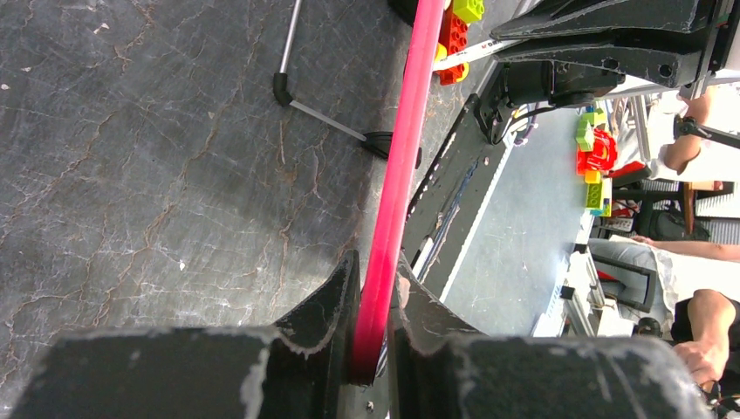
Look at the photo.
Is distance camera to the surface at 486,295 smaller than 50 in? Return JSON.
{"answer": true}

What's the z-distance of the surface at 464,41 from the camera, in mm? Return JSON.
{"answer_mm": 441}

